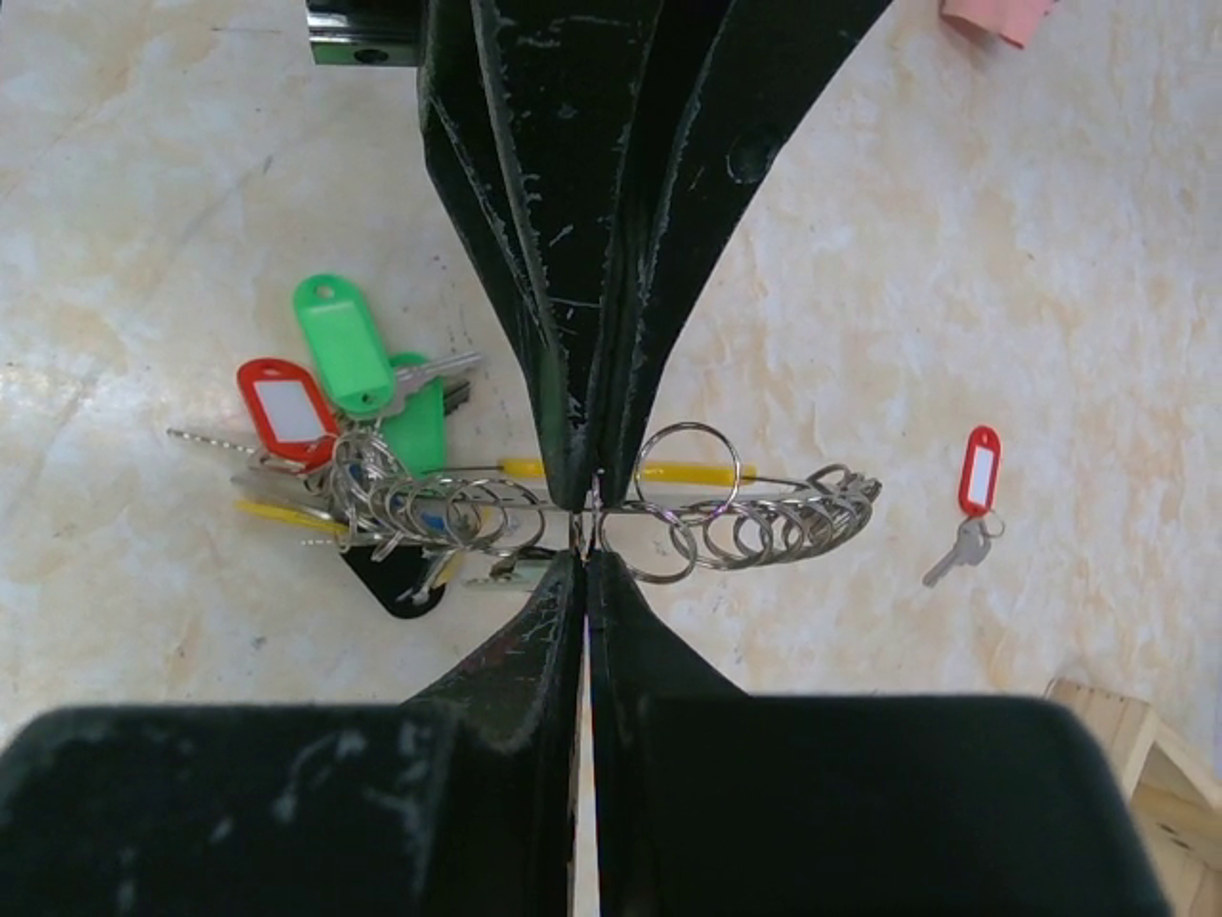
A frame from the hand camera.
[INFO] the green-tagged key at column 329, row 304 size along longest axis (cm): 4.6
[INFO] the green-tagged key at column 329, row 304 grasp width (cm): 2.0
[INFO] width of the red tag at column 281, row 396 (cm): 2.1
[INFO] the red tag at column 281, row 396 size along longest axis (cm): 3.8
